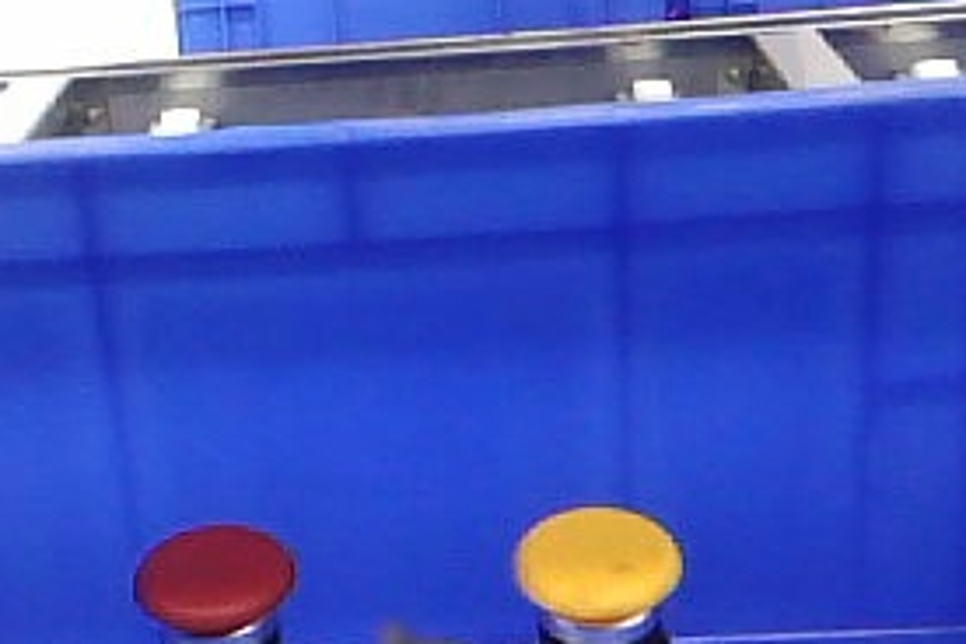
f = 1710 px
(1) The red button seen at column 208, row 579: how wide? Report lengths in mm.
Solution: About 37 millimeters.
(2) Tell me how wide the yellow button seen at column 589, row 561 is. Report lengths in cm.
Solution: Approximately 3.7 centimeters.
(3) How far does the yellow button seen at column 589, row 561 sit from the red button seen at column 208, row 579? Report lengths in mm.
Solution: roughly 88 millimeters
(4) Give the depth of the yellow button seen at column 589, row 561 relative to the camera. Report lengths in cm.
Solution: 38.9 centimeters.
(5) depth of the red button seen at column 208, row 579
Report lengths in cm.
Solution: The red button seen at column 208, row 579 sits about 39.7 centimeters away.
